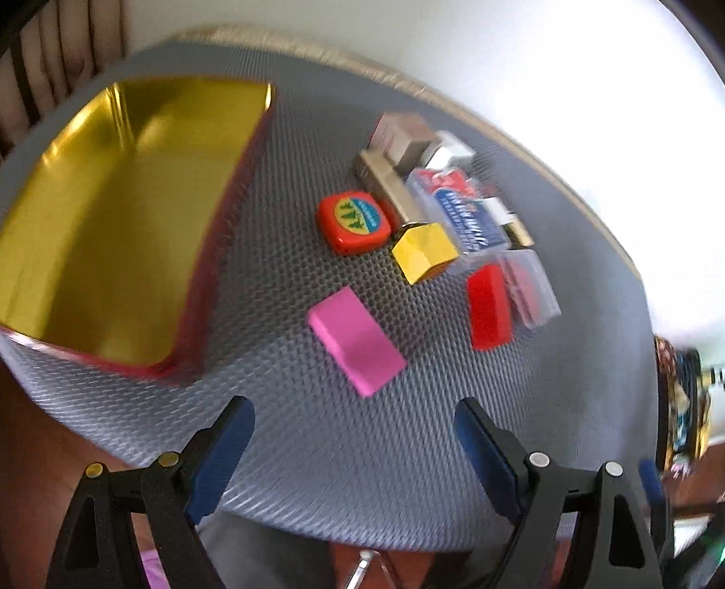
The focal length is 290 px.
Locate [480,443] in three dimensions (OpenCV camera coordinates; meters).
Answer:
(0.040, 0.048, 0.081)

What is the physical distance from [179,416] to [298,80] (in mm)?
379

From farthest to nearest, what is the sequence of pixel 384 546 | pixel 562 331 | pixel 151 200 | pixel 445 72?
pixel 445 72, pixel 562 331, pixel 151 200, pixel 384 546

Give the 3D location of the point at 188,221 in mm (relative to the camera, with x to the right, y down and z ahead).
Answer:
(-133, -59, 189)

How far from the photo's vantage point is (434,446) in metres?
0.18

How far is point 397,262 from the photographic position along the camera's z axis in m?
0.22

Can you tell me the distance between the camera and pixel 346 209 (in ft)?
0.66

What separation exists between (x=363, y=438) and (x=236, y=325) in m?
0.10

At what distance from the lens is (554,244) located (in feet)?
1.03

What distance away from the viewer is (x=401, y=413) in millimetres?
176

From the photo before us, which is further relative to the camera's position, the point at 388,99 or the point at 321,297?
the point at 388,99

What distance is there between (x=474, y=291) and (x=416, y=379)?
9.0 centimetres

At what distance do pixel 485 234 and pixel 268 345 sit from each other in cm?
18.6

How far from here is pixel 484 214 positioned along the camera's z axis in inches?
9.09

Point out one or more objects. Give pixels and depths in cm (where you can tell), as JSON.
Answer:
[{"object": "table", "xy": [340, 464], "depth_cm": 15.1}, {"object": "orange tape measure", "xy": [354, 222], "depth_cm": 19.8}, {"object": "tin", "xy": [107, 217]}, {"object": "clear case", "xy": [529, 286]}]

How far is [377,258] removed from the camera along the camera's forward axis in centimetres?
21.3

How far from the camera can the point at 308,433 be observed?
0.500 ft

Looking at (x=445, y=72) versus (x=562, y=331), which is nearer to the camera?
(x=562, y=331)
